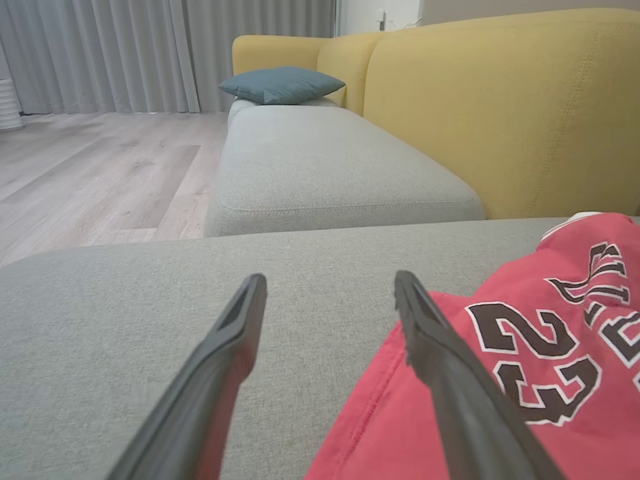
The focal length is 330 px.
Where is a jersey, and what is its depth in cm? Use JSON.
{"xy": [593, 325], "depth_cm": 20.0}
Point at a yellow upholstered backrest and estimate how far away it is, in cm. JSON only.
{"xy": [540, 99], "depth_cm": 56.6}
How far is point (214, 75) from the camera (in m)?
3.183
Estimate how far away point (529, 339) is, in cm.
23.0
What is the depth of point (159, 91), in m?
3.139
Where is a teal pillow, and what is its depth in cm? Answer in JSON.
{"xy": [285, 85], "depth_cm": 150.9}
